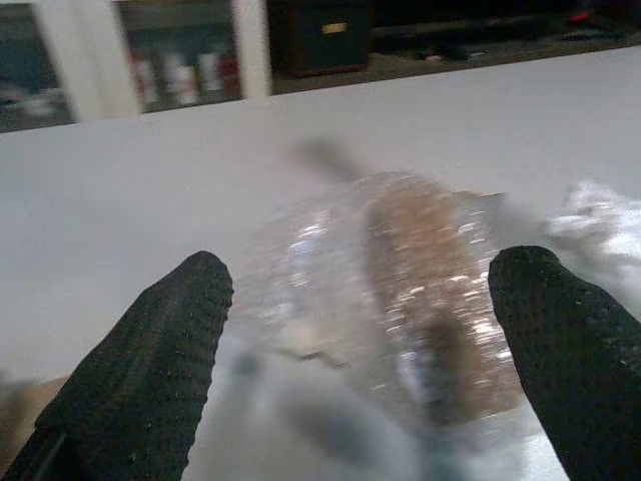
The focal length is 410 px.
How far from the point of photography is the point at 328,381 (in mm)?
184

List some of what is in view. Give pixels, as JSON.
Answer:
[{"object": "crumpled clear plastic pack", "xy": [401, 291]}]

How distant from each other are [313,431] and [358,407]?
0.021 meters

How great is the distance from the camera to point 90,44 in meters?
0.761

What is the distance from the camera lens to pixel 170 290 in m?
0.077

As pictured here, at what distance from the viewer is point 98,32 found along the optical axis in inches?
29.87

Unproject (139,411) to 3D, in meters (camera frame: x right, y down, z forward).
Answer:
(-0.027, 0.025, 0.059)

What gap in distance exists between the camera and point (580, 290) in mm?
74

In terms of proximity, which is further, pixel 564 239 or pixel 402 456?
pixel 564 239

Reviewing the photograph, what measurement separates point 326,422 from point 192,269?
0.374ft

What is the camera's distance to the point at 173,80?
2.929ft

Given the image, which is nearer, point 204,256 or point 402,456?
point 204,256

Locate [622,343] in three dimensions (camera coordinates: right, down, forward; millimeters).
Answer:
(46, 16, 62)

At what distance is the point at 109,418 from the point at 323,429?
130 millimetres

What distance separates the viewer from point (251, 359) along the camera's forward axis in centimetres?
19.9

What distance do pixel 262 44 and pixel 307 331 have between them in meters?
0.849

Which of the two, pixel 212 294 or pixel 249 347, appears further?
pixel 249 347

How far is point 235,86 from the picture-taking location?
0.925m
